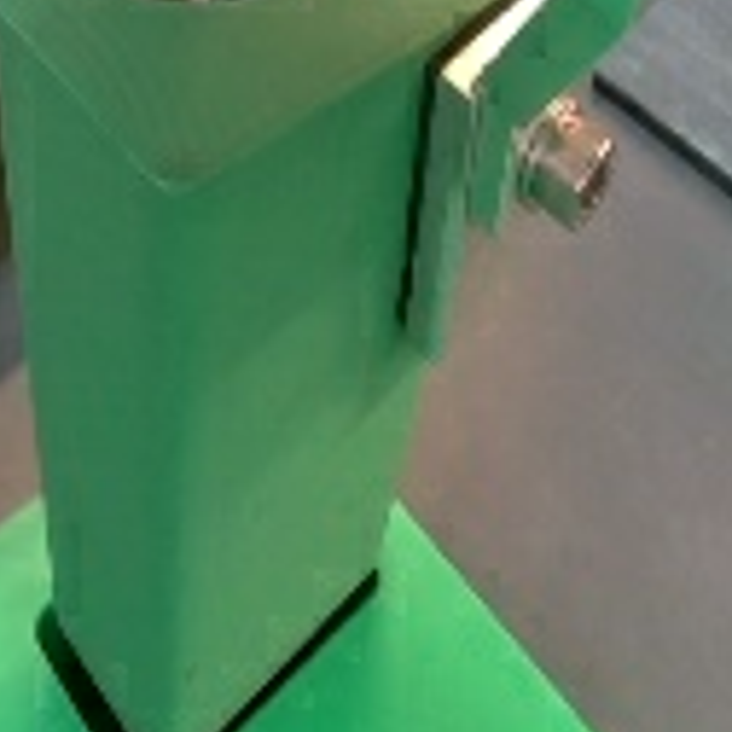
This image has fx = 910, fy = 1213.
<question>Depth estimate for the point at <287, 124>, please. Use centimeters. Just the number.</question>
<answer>10.0</answer>
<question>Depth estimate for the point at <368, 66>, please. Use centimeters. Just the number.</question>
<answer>10.8</answer>
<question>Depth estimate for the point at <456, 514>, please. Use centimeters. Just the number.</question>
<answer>26.2</answer>
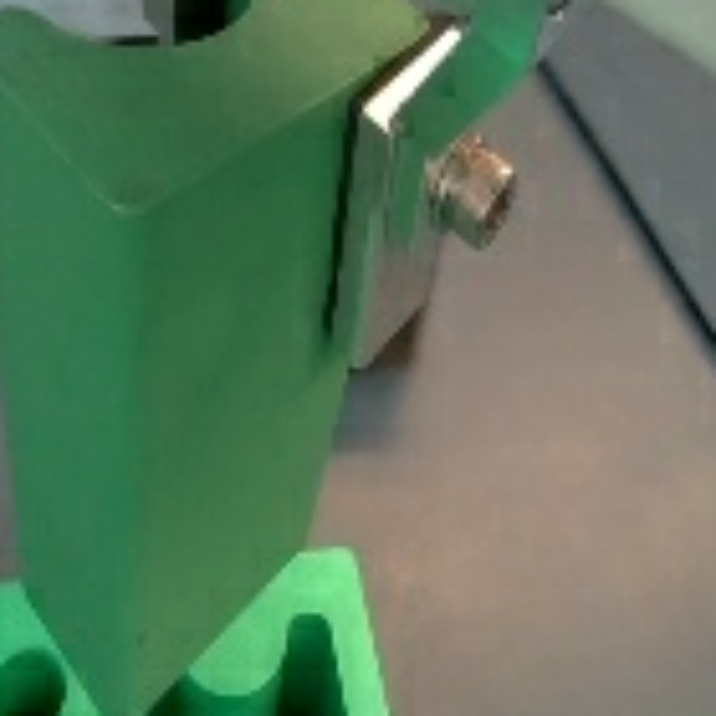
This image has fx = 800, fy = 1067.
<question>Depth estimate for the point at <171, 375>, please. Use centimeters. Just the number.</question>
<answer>10.8</answer>
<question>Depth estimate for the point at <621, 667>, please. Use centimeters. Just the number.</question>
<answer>31.6</answer>
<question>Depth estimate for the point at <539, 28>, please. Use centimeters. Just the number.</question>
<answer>10.3</answer>
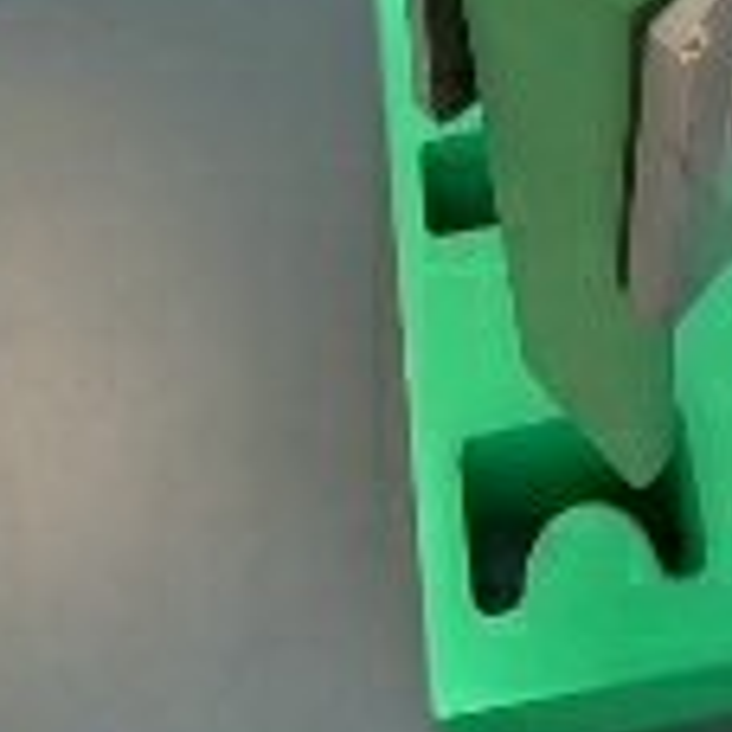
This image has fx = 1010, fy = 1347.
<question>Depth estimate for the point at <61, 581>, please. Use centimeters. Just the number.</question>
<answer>33.0</answer>
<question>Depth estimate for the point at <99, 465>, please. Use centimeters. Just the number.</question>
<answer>34.3</answer>
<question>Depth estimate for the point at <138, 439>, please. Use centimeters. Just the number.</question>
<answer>34.4</answer>
